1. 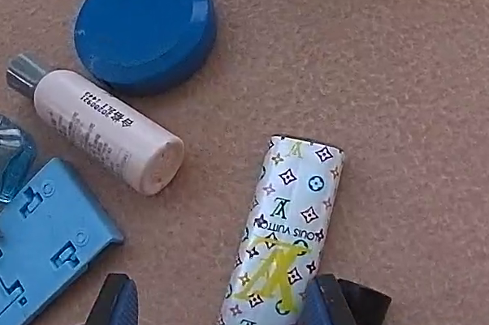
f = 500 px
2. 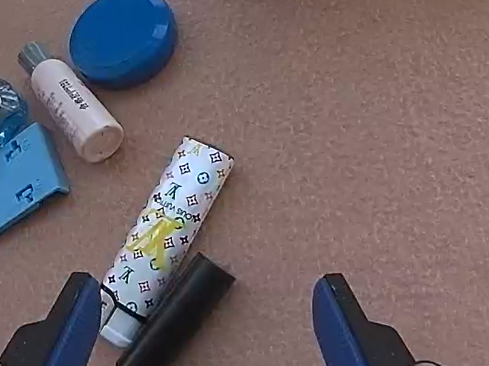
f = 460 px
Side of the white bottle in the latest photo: left.
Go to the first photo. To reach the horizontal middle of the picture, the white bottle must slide right.
